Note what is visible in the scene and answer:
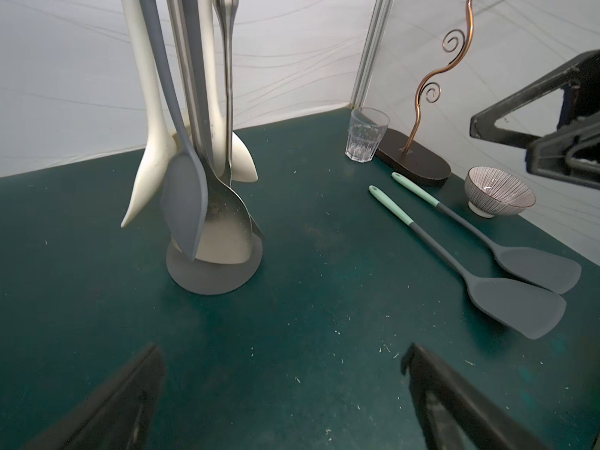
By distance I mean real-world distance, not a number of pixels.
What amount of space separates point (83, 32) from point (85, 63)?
0.044 meters

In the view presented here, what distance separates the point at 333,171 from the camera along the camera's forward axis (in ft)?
1.782

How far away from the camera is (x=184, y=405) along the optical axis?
24.8cm

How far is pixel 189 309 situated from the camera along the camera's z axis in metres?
0.309

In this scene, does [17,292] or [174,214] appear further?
[17,292]

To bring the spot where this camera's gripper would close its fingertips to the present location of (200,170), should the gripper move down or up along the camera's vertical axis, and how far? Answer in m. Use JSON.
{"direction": "up", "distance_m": 0.093}

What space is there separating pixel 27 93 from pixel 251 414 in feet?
1.783

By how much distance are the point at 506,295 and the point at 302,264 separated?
0.281 m

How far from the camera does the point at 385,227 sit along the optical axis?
0.455 metres

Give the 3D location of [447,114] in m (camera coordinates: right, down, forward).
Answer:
(0.351, -0.247, 0.618)

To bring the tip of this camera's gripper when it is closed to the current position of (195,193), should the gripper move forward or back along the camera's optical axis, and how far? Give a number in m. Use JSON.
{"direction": "forward", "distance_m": 0.127}

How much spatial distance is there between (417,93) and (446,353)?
18.05 inches

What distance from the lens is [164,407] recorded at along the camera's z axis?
0.801 ft

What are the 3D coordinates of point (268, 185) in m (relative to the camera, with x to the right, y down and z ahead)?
(-0.062, -0.072, 0.484)

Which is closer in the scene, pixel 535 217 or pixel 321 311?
pixel 321 311

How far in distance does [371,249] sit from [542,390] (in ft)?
0.786

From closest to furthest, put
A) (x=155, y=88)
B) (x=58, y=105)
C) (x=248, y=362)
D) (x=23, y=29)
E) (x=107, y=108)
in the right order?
(x=155, y=88) → (x=248, y=362) → (x=23, y=29) → (x=58, y=105) → (x=107, y=108)

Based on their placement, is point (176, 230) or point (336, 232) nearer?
point (176, 230)

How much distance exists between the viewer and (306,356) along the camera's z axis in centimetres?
29.6

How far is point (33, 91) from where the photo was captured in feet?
1.211

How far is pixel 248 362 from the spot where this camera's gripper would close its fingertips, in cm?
21.5

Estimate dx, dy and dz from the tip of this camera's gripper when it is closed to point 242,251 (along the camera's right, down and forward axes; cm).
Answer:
(-6.1, -2.0, 19.0)

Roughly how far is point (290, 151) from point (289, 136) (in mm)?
64

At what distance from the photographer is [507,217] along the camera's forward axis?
51.6 cm

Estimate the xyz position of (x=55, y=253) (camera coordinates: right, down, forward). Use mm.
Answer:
(-336, 37, 328)

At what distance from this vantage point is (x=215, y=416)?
0.811ft

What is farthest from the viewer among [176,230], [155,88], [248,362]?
[248,362]
